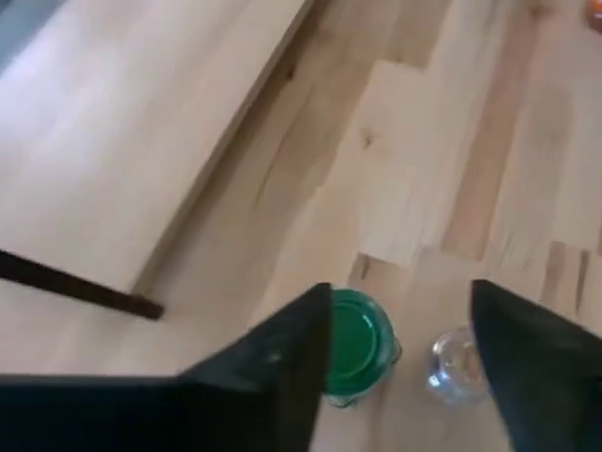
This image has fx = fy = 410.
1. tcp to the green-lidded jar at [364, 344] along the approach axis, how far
Approximately 0.047m
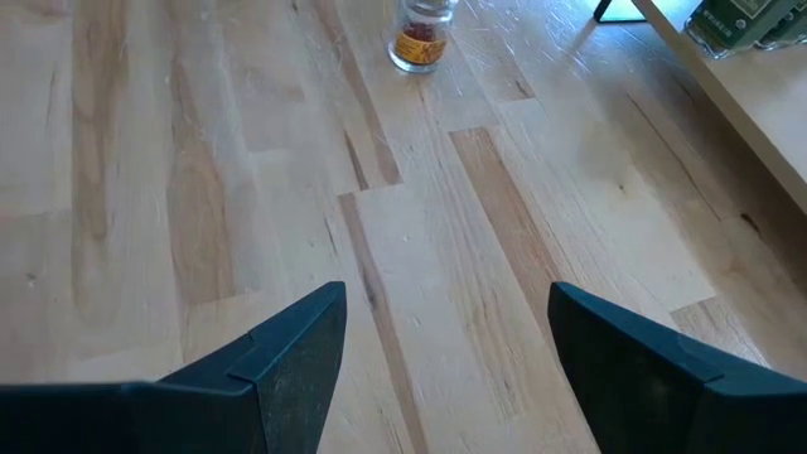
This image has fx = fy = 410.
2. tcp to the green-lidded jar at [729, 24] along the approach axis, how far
Approximately 0.241m
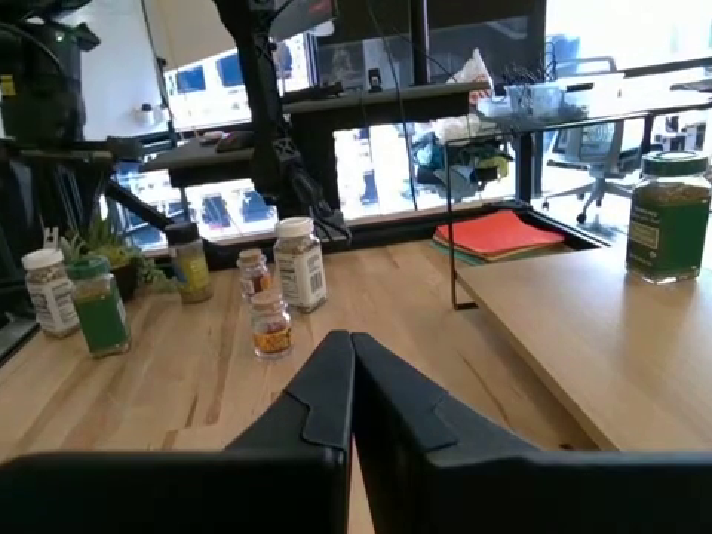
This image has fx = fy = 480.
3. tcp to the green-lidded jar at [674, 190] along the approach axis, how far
Approximately 0.295m
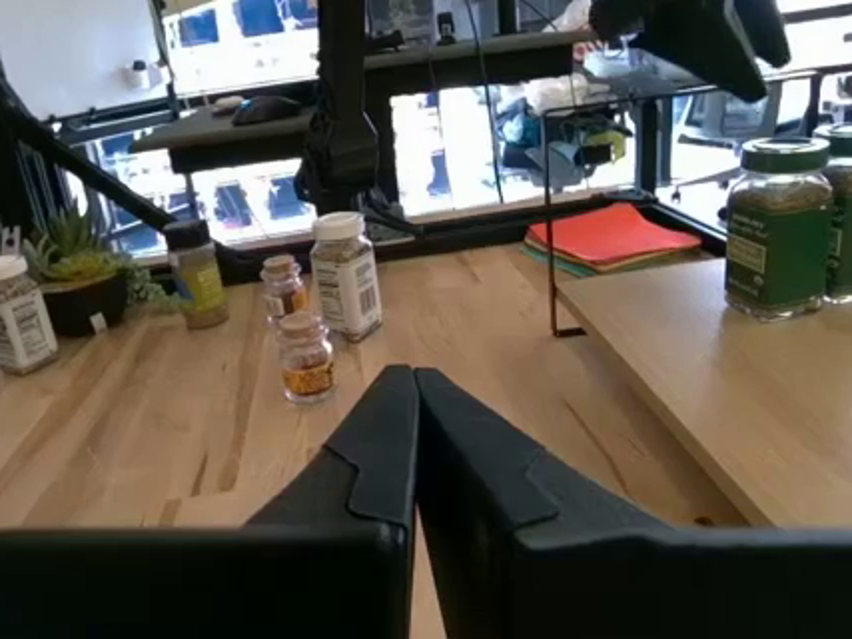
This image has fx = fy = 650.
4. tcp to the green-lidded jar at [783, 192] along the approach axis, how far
Approximately 0.289m
